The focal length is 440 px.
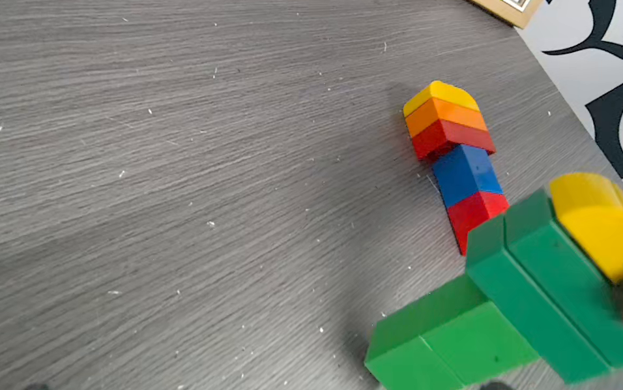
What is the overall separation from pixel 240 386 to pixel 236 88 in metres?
0.171

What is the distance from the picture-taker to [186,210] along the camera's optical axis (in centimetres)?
22.8

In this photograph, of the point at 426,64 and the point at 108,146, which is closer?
the point at 108,146

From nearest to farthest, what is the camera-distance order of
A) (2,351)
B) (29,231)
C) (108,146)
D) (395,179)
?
(2,351) → (29,231) → (108,146) → (395,179)

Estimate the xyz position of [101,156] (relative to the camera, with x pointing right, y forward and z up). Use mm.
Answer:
(-108, 211, 19)

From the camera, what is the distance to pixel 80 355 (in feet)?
0.569

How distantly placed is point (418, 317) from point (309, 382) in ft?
0.208

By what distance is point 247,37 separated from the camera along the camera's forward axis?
0.315 m

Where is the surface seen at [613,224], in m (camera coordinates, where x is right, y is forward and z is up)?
(0.105, 0.170, -0.009)

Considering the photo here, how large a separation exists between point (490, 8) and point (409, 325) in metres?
0.536

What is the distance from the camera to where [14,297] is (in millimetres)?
166

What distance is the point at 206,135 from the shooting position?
256mm

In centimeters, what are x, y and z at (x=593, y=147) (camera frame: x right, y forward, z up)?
(37.5, 64.2, 6.3)

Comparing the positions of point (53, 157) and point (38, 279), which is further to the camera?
point (53, 157)

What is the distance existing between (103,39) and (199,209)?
4.38 inches

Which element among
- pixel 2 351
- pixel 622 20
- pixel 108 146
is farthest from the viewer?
pixel 622 20

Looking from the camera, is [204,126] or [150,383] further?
[204,126]

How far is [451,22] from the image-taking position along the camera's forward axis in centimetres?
55.4

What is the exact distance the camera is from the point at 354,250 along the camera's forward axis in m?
0.290

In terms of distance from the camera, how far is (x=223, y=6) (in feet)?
1.031

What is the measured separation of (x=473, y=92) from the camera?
0.496m

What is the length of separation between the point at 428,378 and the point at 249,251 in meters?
0.106

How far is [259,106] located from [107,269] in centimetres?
14.6
